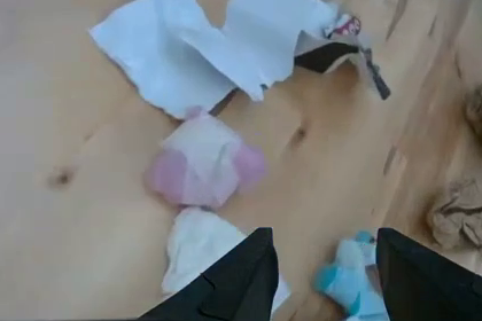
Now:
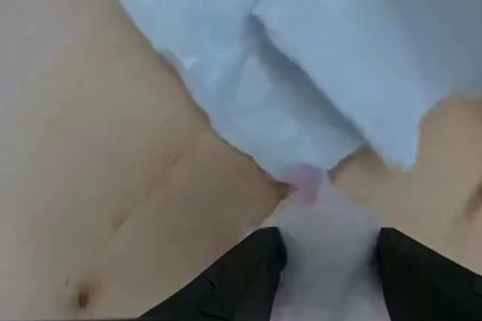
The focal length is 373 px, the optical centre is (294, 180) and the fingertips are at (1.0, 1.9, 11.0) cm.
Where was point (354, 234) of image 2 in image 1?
[225, 142]
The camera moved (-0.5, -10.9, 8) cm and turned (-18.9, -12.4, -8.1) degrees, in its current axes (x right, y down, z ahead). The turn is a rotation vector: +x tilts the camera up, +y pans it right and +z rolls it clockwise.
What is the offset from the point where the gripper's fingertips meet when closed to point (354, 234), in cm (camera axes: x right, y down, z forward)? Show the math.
In image 1: (225, 142)
Lens distortion: small
Corrected for the turn = (225, 142) rotated by (18.9, 12.4, 8.1) degrees = (320, 5)
Shift in y = 5 - 234 = -229 px
Pixels from centre = 5 - 180 = -175 px
Depth = (focal length · move down - pixels from centre · move ahead) / shift = (373 · (-10.9) - (-175) · 8) / (-229) = (-4065.7 - (-1400)) / (-229) = -2665.7 / (-229) = 11.6 cm
Right of the camera = (x - centre x) · depth / focal length = (354 - 294) · 11.6 / 373 = 1.9 cm
Down from the camera = (y - centre y) · depth / focal length = (234 - 180) · 11.6 / 373 = 1.7 cm
Offset = (right, down, depth) - fingertips = (1.9, 1.7, 11.6) - (1.0, 1.9, 11.0) = (0.9, -0.2, 0.6) cm
Between the fingers? maybe
